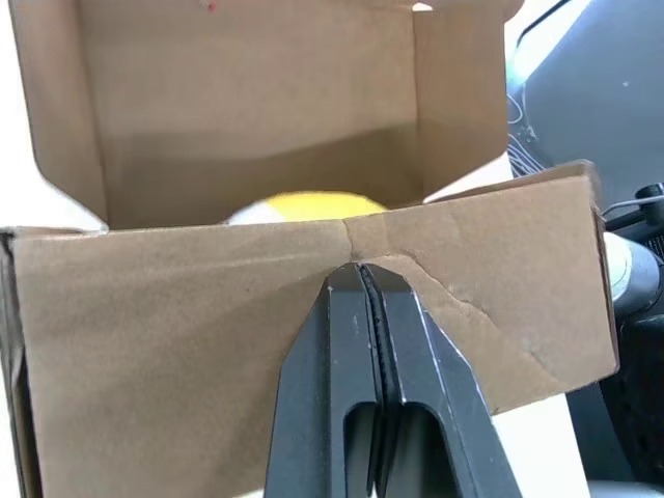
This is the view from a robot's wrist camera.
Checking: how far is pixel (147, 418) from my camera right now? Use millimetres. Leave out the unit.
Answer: 91
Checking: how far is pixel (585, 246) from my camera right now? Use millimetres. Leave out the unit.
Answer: 123
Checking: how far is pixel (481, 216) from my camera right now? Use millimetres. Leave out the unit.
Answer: 114
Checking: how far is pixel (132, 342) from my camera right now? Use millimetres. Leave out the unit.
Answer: 89
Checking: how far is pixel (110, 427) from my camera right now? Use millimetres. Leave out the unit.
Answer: 88
